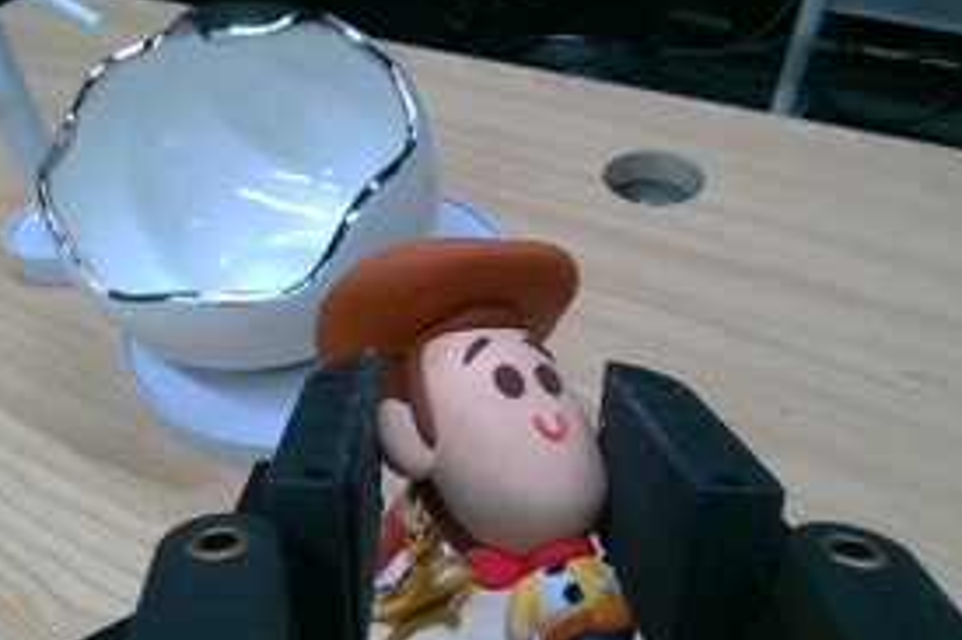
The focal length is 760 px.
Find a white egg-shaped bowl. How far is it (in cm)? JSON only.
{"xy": [243, 169], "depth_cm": 32.3}
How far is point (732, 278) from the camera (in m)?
0.328
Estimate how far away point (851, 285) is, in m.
0.320
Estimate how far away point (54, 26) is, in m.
0.566
